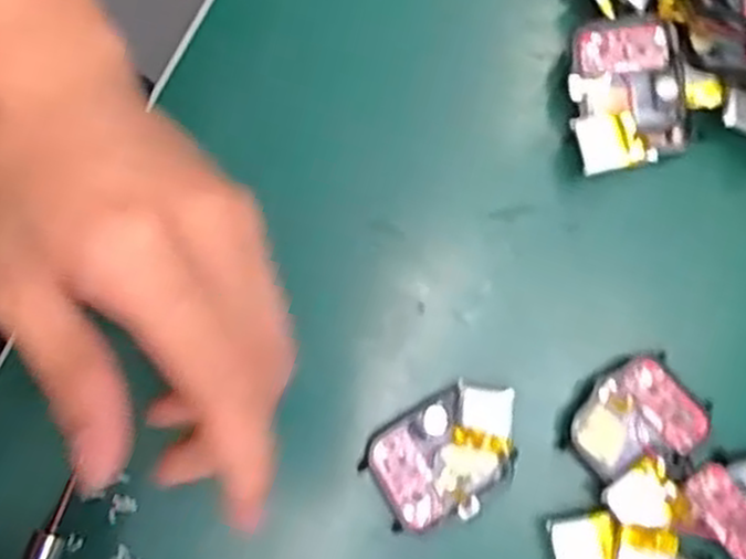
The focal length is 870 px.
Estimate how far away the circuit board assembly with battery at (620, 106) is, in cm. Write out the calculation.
Edge pixels: (626, 17), (625, 169)
Physical span ≈ 5.4 cm
Span in the image = √((626 − 625)² + (169 − 17)²) = 152 px
Distance from the camera = focal length × physical span ÷ span in the image = 870 × 5.4 ÷ 152 = 30.9 cm
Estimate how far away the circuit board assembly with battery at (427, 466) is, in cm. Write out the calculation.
Edge pixels: (361, 458), (515, 458)
Physical span ≈ 5.3 cm
Span in the image = 515 − 361 = 154 px
Distance from the camera = focal length × physical span ÷ span in the image = 870 × 5.3 ÷ 154 = 29.9 cm
